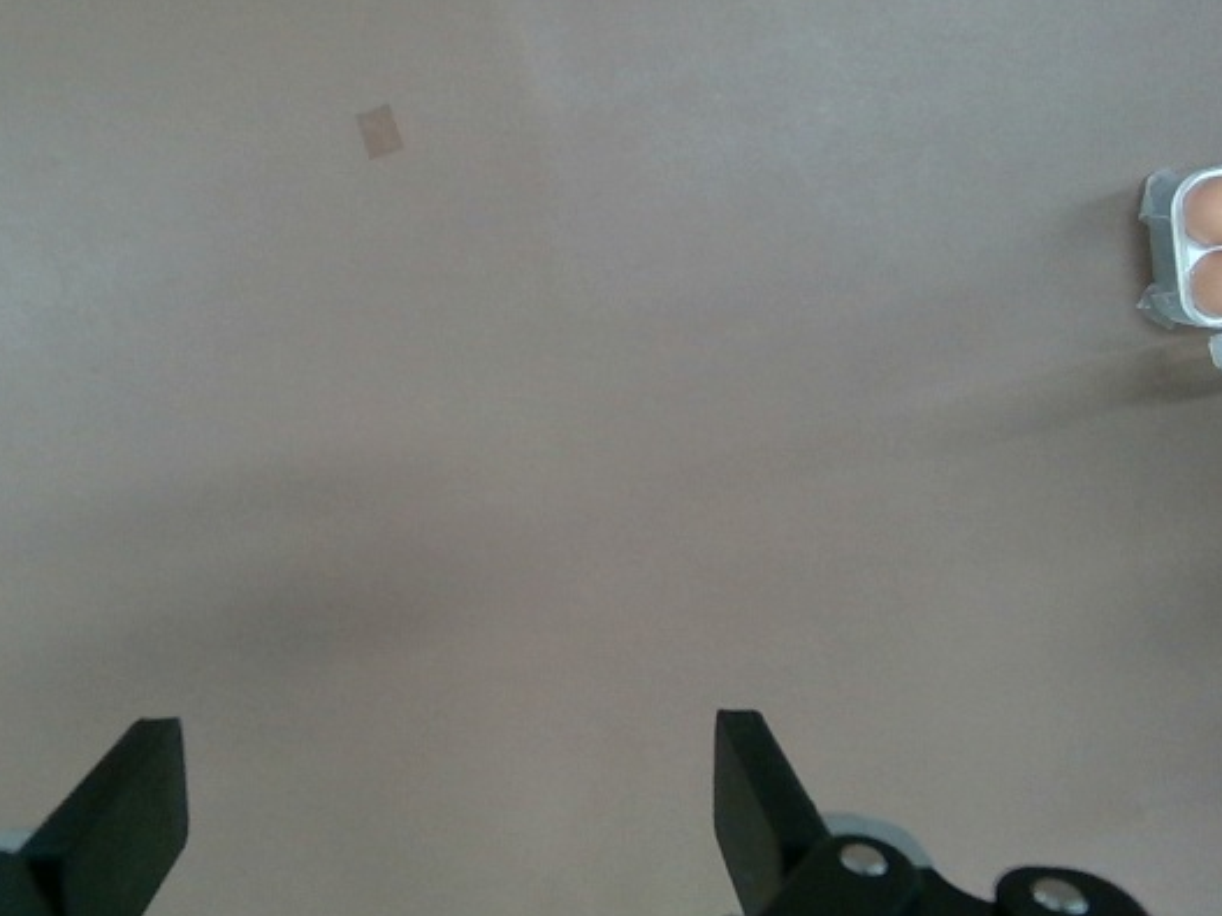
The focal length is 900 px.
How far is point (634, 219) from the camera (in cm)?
58.6
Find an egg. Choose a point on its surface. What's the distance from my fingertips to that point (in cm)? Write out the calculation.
Where the fingertips would meet: at (454, 732), depth ≈ 16.4 cm
Egg: at (1206, 219), depth ≈ 54.3 cm
Ahead = object depth - fingertip depth = 54.3 - 16.4 = 37.9 cm
Right of the fingertips ≈ 43.5 cm
Down from the fingertips ≈ -16.8 cm
Distance = sqrt(ahead^2 + right^2 + down^2) = sqrt(37.9^2 + 43.5^2 + (-16.8)^2) = 60.1 cm
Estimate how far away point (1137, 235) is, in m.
0.581
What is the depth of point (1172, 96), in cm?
56.8
